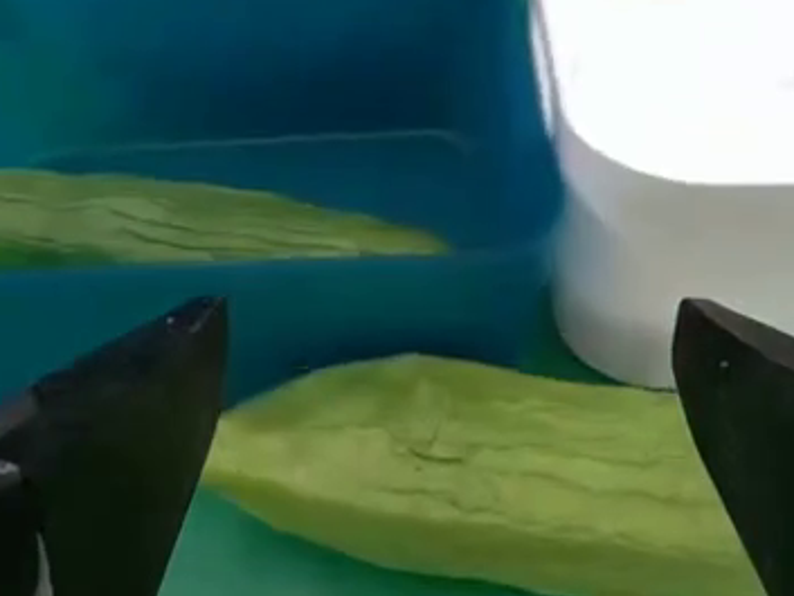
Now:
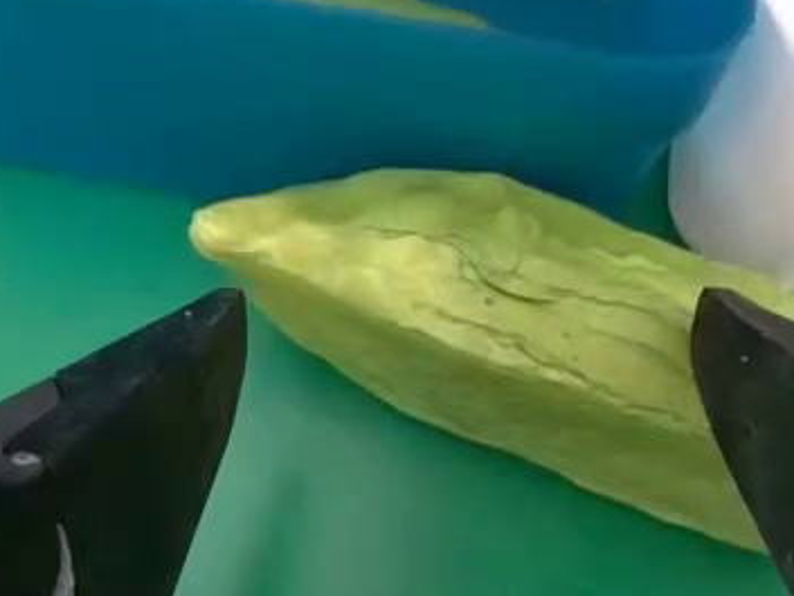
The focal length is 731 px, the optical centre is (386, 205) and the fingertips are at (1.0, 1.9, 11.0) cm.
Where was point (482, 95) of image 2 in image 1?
[377, 301]
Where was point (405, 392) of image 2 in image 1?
[372, 547]
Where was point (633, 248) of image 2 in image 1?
[524, 393]
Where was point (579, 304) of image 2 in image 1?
[490, 453]
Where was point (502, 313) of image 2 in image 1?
[430, 476]
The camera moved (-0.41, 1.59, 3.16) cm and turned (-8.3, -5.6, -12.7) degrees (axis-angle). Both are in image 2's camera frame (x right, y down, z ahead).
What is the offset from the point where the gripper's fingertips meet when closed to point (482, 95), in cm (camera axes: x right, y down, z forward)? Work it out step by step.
Match in image 1: (377, 301)
Lens distortion: small
Corrected for the turn = (377, 301) rotated by (8.3, 5.6, 12.7) degrees = (439, 199)
Disparity in y = 199 − 95 = 104 px
Pixels from centre = 199 − 205 = -6 px
Depth = (focal length × move down − pixels from centre × move ahead) / disparity = (731 × 1.59 − (-6) × 3.16) / 104 = (1162.29 − (-18.96)) / 104 = 1181.25 / 104 = 11.4 cm
Right of the camera = (x − centre x) × depth / focal length = (482 − 386) × 11.4 / 731 = 1.5 cm
Down from the camera = (y − centre y) × depth / focal length = (95 − 205) × 11.4 / 731 = -1.7 cm
From the fingertips = (right, down, depth) − fingertips = (1.5, -1.7, 11.4) − (1.0, 1.9, 11.0) = (0.5, -3.6, 0.4) cm
Between the fingers? no
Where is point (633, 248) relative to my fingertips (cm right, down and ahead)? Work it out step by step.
Match in image 1: (524, 393)
Lens distortion: small
Corrected for the turn = (524, 393) rotated by (8.3, 5.6, 12.7) degrees = (561, 320)
Disparity in x = 561 − 633 = -72 px
Pixels from centre = 561 − 386 = 175 px
Depth = (focal length × move right − pixels from centre × move ahead) / disparity = (731 × (-0.41) − 175 × 3.16) / (-72) = (-299.71 − 553) / (-72) = -852.71 / (-72) = 11.8 cm
Right of the camera = (x − centre x) × depth / focal length = (633 − 386) × 11.8 / 731 = 4.0 cm
Down from the camera = (y − centre y) × depth / focal length = (248 − 205) × 11.8 / 731 = 0.7 cm
From the fingertips = (right, down, depth) − fingertips = (4.0, 0.7, 11.8) − (1.0, 1.9, 11.0) = (3.0, -1.2, 0.8) cm
Between the fingers? maybe
